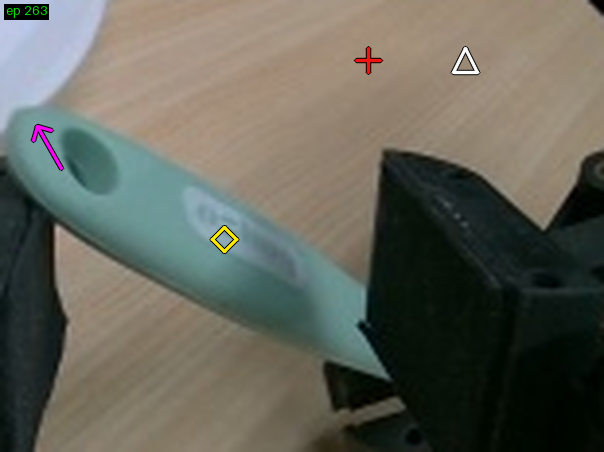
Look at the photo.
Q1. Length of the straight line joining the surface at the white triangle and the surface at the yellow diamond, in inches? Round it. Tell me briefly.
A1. Best guess: 10 in.

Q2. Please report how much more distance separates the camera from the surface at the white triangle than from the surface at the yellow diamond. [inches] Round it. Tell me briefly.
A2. 9 in more distance.

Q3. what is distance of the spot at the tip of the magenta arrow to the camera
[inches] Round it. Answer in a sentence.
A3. The depth is 4 in.

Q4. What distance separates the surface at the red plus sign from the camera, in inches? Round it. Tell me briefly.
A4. About 11 in.

